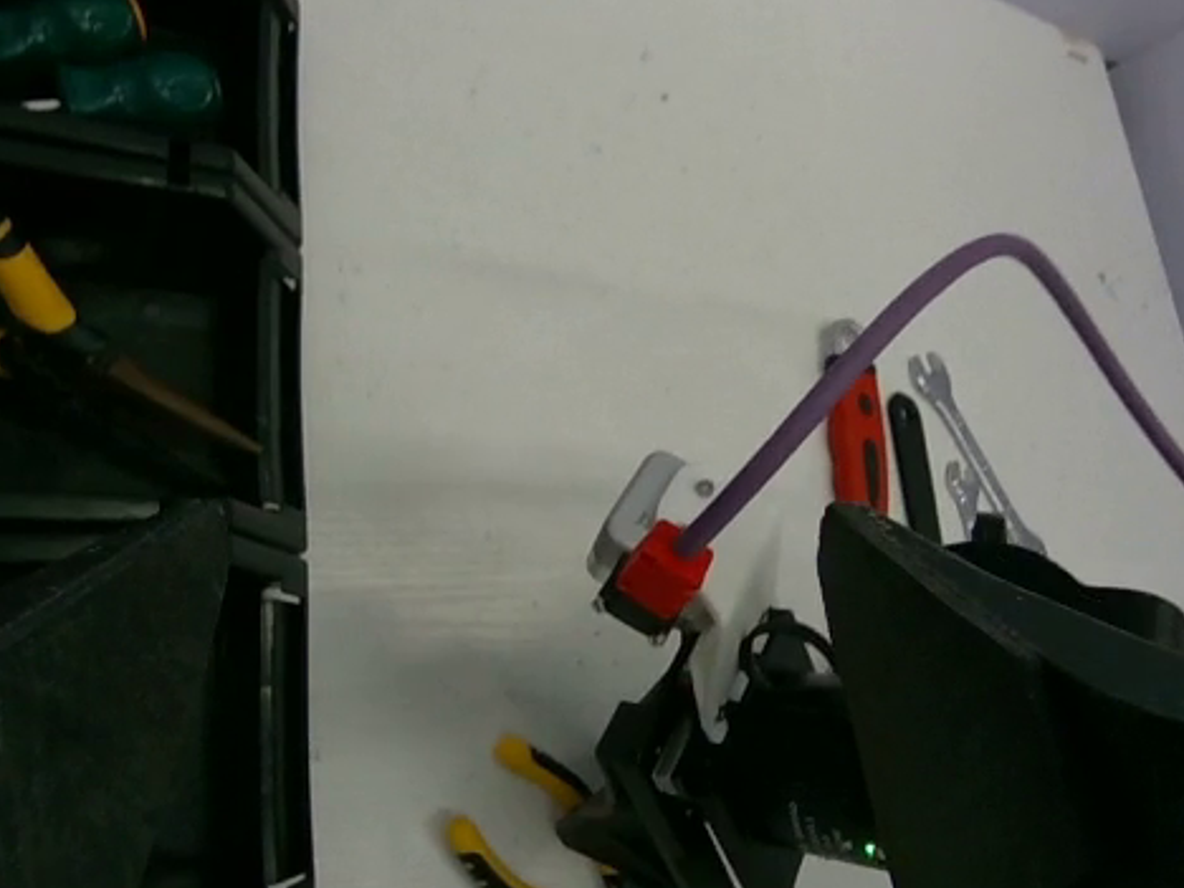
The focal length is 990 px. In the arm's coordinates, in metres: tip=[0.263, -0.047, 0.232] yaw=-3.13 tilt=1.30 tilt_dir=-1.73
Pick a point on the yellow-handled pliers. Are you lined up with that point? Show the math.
Yellow-handled pliers: pixel (49, 342)
Where the gripper would land if lowered vertically: (185, 676)
Offset right in the image ≈ -0.064 m
Offset up in the image ≈ 0.093 m
Image right, in the arm's axes = (cos(yaw), sin(yaw)) = (cos(-3.13), sin(-3.13)) = (-1.000, -0.012)
Image up, in the arm's axes = (-sin(yaw), cos(yaw)) = (0.012, -1.000)
Move = offset right * image right + offset up * image up = -0.064 * (-1.000, -0.012) + 0.093 * (0.012, -1.000) = (0.065, -0.092) m
Goal = tip + move = (0.263, -0.047) + (0.065, -0.092) = (0.328, -0.139) m
Distance to move = sqrt(0.065^2 + (-0.092)^2) = 0.113 m
Lined up (within 0.02 m)? 0.113 >= 0.02, so no
